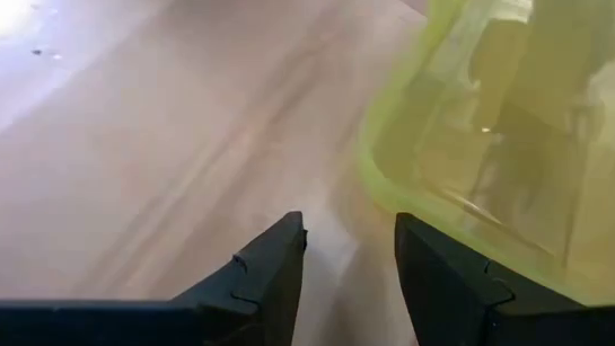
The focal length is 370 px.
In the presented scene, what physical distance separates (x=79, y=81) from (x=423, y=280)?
119 mm

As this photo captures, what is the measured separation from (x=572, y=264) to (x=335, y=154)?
97 millimetres

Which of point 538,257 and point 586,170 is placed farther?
point 586,170

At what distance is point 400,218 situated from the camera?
0.333ft

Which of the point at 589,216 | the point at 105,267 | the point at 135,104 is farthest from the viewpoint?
the point at 589,216

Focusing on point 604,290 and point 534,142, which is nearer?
point 604,290

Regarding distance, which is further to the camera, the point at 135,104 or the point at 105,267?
the point at 135,104

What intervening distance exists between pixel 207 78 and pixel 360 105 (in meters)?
0.06

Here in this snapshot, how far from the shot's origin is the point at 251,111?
12.9 cm

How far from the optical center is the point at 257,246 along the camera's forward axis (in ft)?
0.27

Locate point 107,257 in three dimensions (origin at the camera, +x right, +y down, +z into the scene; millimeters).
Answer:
(-54, 23, 100)

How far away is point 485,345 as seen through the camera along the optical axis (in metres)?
0.06

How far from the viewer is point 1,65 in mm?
116

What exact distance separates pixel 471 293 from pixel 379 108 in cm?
9.0

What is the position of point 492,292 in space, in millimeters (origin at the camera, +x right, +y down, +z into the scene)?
(32, 21, 61)

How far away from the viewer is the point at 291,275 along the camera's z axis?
0.269 ft

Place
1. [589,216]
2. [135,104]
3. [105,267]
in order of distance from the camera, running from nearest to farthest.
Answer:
[105,267], [135,104], [589,216]

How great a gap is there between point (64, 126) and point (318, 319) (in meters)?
0.10

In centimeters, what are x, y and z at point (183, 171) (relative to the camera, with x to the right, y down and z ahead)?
(-3.8, 0.0, 11.4)

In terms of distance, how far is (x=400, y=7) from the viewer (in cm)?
16.9

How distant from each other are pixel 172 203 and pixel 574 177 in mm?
158

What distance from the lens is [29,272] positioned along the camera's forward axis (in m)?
0.10

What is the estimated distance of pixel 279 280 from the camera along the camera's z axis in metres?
0.07
